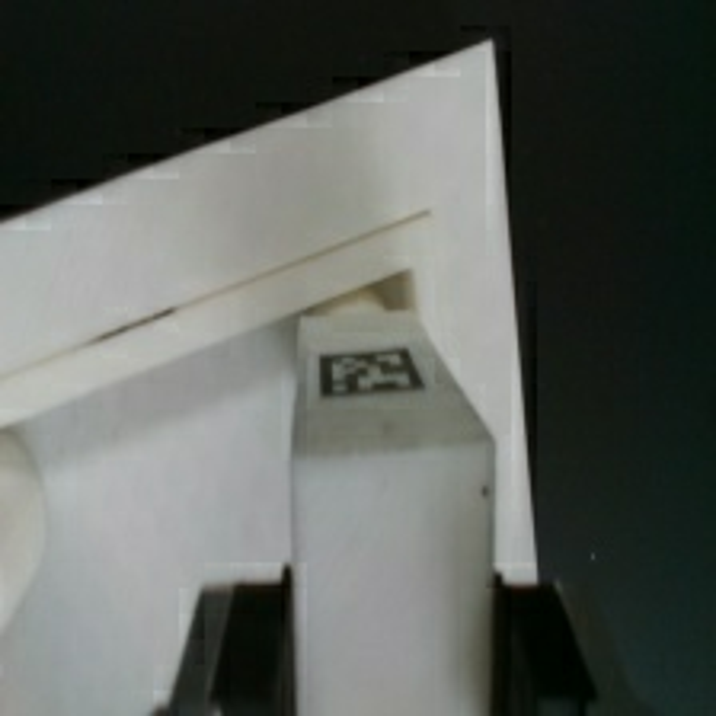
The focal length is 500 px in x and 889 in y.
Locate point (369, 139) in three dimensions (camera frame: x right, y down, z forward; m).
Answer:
(0.002, -0.032, 0.135)

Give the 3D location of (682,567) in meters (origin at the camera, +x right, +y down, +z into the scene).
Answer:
(0.121, 0.046, 0.191)

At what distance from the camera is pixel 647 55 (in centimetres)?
16.7

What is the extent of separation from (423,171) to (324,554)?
0.269 feet

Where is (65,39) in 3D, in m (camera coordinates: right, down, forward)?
(-0.088, -0.052, 0.149)

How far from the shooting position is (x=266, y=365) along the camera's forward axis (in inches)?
6.54

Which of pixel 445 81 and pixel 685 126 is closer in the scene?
pixel 445 81

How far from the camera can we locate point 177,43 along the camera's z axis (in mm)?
152

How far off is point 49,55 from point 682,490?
0.23m

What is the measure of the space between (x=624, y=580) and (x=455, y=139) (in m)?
0.12

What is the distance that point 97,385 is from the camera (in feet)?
0.44

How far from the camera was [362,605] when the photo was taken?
73 millimetres

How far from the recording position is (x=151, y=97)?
0.503ft

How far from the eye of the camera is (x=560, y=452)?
18.1 cm

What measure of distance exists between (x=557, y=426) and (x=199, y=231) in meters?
0.12

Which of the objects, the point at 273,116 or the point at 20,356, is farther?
the point at 273,116

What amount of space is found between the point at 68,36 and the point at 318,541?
131 millimetres

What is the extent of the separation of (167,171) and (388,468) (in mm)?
88

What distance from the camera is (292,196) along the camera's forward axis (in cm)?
13.5

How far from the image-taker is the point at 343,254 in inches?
5.44

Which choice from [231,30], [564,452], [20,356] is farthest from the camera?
[564,452]

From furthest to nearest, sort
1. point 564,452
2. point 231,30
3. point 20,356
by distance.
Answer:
1. point 564,452
2. point 231,30
3. point 20,356

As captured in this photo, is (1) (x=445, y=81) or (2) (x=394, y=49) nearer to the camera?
(1) (x=445, y=81)
